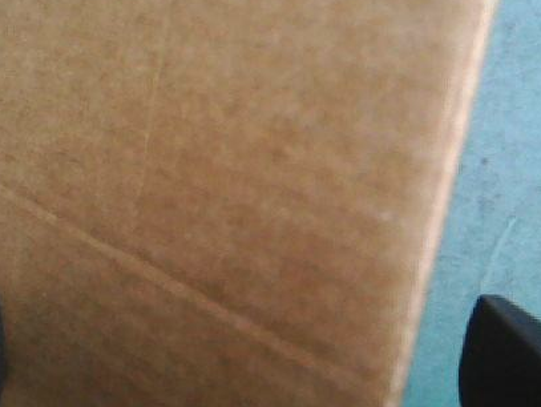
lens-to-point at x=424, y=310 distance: 19.3 centimeters.
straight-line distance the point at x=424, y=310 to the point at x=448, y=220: 2.7 centimeters.
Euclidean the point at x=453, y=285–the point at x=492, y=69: 6.1 centimeters.
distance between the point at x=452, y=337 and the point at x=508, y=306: 8.0 centimeters.
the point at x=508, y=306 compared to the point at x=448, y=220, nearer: The point at x=508, y=306.
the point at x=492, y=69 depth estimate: 18.2 centimeters.
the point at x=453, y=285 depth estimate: 19.2 centimeters.
